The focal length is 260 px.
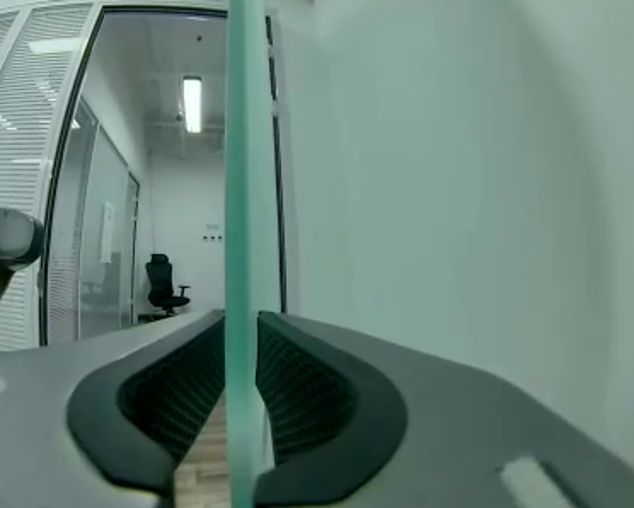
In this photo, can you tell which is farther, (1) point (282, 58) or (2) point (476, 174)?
(1) point (282, 58)

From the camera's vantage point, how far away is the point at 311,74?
3.013 feet

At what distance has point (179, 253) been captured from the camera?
350.3 centimetres

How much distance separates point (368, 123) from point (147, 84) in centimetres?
318.8

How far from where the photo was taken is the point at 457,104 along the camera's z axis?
0.514 meters

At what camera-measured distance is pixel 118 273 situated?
2.293 meters

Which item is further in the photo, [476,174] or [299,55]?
[299,55]

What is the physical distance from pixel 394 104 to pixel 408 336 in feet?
2.137

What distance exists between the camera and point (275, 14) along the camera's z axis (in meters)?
0.858

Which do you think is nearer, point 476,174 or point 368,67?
point 476,174

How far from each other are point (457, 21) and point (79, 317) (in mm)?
2501

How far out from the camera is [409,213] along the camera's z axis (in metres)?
0.702

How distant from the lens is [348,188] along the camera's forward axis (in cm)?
91.5

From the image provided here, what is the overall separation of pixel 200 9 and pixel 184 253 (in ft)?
11.058

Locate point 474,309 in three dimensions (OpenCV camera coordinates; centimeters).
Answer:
(34.6, 13.0, 56.1)

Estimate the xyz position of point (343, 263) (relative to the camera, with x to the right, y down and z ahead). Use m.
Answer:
(0.093, 0.034, 0.936)

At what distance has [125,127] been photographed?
2.065 metres
